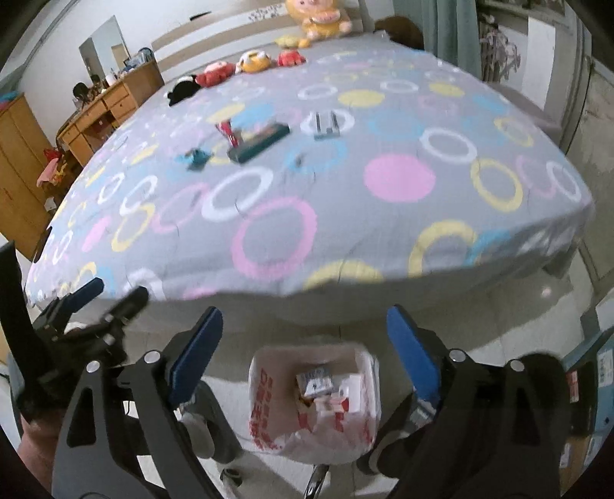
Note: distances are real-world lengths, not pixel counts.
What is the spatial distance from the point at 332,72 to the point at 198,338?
0.81m

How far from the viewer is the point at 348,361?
0.45m

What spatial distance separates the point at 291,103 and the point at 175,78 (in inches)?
74.21

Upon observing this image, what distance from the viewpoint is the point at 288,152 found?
1.173 ft

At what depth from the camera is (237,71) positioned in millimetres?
853

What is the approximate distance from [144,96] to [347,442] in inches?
93.69

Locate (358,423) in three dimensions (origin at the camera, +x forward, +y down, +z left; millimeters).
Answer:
(373, 358, -104)

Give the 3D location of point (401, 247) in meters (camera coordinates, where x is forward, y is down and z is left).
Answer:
(0.239, 0.000, -0.101)

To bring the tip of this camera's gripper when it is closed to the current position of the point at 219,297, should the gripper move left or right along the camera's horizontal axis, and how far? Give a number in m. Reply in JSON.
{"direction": "left", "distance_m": 0.099}

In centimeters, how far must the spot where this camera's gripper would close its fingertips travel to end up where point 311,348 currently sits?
31.7

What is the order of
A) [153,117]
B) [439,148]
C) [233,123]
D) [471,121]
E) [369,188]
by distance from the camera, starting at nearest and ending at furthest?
[369,188]
[439,148]
[471,121]
[233,123]
[153,117]

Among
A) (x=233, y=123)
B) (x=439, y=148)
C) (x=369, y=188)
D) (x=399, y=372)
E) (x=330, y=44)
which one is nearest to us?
(x=369, y=188)

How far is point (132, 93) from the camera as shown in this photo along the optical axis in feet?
3.83

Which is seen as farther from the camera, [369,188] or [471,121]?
[471,121]

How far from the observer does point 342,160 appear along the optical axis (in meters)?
0.32

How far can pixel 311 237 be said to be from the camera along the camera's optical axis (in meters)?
0.26

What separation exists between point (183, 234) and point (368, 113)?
0.39m

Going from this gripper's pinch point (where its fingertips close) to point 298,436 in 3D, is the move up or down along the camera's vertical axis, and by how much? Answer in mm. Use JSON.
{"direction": "down", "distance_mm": 336}

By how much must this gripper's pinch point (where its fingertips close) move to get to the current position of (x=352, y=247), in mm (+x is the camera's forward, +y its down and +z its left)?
(117, -37, -46)

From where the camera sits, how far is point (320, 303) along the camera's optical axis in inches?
10.15

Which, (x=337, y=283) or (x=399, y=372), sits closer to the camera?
(x=337, y=283)

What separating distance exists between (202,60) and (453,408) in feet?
7.50

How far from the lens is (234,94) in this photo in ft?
2.10

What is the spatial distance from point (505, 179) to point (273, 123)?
0.41 meters

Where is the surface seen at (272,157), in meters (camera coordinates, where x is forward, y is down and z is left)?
(0.357, -0.142, 0.055)

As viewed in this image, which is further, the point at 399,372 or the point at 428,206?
the point at 399,372

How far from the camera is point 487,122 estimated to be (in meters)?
0.34
